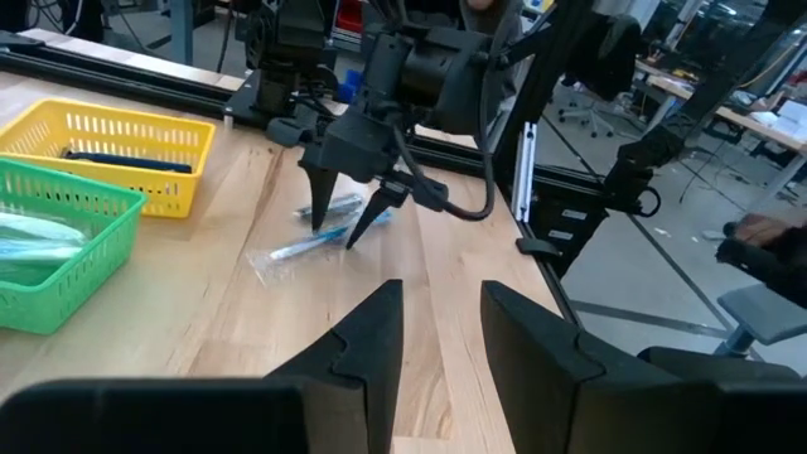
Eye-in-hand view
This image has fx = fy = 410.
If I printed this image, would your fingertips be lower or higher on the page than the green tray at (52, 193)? lower
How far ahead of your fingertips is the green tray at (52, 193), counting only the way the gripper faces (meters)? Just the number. 0.208
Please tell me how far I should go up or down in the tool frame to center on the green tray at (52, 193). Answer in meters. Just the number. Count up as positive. -0.025
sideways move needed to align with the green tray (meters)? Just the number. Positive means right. -0.288
